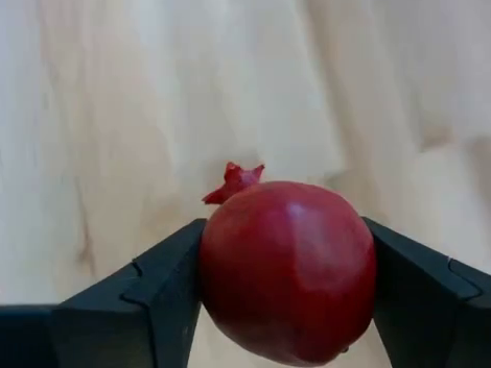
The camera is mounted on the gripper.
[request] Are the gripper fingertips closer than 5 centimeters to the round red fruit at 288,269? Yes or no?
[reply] Yes
